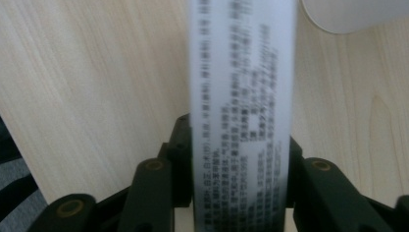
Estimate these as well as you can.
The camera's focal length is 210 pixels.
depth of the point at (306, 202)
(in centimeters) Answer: 7 centimeters, roughly.
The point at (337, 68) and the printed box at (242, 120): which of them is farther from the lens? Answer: Probably the point at (337, 68).
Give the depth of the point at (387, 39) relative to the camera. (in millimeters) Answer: About 148 millimeters.
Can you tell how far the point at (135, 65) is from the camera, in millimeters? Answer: It's about 145 millimeters away.
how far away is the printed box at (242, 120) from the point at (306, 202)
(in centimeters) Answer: Close to 3 centimeters.
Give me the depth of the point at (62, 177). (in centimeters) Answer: The depth is 16 centimeters.
